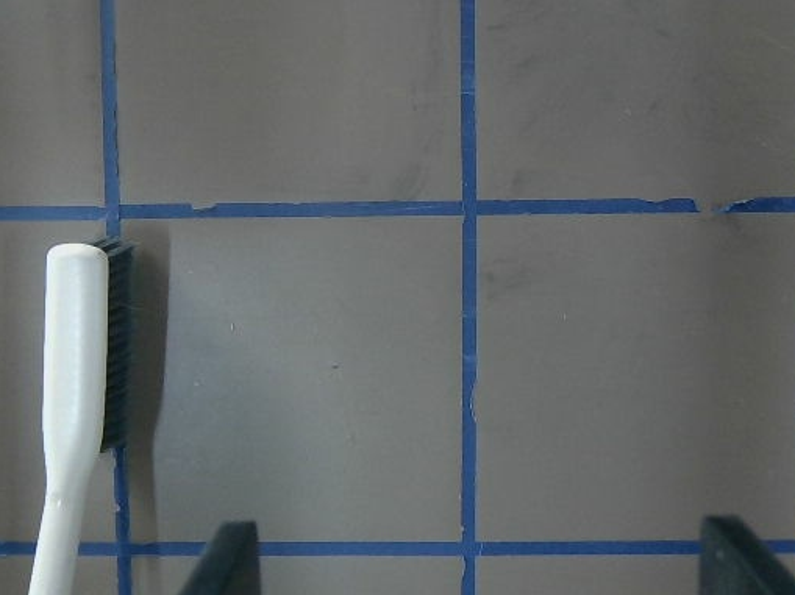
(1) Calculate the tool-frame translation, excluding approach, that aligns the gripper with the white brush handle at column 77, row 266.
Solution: It's 0.224 m left and 0.036 m up.
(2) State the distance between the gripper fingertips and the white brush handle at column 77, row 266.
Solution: The gap is 0.365 m.
